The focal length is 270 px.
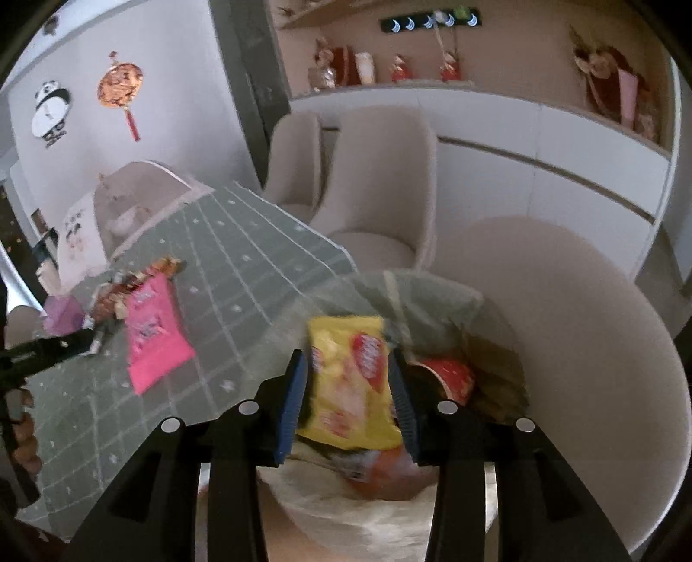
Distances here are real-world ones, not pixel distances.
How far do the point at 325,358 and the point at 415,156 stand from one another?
0.69 metres

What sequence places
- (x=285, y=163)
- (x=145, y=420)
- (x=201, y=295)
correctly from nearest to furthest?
(x=145, y=420), (x=201, y=295), (x=285, y=163)

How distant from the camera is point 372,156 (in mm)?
784

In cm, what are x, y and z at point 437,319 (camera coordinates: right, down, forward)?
(8.4, 2.6, 23.8)

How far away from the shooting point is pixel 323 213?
0.97 meters

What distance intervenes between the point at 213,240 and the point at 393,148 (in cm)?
58.7

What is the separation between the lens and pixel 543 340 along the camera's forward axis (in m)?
0.16

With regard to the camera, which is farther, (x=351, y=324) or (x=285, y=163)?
(x=285, y=163)

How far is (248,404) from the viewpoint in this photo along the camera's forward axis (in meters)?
0.08

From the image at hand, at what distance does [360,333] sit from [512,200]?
76.5 centimetres

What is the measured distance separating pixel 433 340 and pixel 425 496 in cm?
15.1

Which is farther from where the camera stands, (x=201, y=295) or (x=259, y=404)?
(x=201, y=295)

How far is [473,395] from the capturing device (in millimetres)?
198

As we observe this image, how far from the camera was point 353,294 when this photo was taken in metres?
0.25

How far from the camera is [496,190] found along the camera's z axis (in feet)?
2.36

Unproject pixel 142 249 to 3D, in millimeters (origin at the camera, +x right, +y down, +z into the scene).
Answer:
(-520, -106, 529)

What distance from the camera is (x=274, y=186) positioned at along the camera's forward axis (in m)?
1.24

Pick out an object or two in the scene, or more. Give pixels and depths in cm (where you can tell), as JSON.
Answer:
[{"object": "clear trash bag", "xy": [432, 302]}, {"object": "chair", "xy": [606, 346]}, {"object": "red cup", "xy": [450, 376], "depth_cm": 19.7}, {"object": "yellow snack packet", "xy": [350, 381], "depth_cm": 20.4}]
